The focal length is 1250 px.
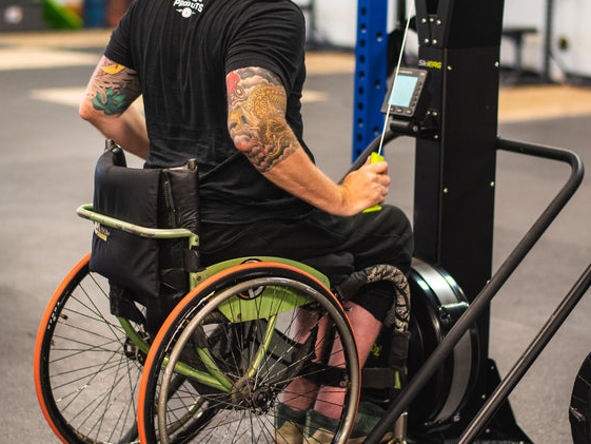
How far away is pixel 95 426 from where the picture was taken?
3.66 metres

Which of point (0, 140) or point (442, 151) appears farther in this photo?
point (0, 140)

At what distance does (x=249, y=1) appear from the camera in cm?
279

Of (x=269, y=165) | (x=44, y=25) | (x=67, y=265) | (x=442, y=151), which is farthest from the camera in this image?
(x=44, y=25)

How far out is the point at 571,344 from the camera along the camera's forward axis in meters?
4.52

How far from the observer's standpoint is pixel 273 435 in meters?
3.45

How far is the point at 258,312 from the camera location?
2856 millimetres

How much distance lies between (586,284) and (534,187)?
4.47 metres

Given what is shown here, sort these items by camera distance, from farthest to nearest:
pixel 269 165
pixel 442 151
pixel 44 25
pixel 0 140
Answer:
1. pixel 44 25
2. pixel 0 140
3. pixel 442 151
4. pixel 269 165

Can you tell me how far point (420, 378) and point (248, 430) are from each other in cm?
78

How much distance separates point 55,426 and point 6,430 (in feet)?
1.76

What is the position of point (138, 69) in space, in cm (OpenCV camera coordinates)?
(-38, -37, 303)

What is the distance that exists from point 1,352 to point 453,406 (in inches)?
68.9

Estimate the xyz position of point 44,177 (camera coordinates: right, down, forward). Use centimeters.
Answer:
(-149, -26, 742)

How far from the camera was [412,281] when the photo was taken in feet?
10.9

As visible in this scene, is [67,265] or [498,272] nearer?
[498,272]

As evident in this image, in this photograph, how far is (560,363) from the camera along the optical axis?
14.2ft

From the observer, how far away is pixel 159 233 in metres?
2.76

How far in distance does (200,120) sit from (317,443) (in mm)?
919

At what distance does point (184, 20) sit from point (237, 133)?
328 millimetres

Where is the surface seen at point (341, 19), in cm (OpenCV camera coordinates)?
(53, -232, 1436)

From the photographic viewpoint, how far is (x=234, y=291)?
2.75m
